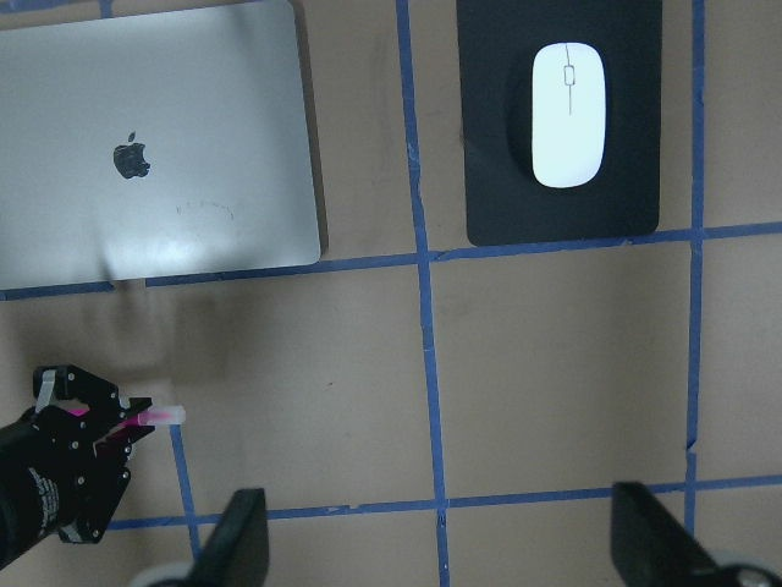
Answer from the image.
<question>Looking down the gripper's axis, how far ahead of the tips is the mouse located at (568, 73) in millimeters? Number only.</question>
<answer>307</answer>
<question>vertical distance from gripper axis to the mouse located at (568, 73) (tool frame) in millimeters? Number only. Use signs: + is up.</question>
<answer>205</answer>
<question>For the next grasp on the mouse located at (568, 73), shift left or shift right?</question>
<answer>right</answer>
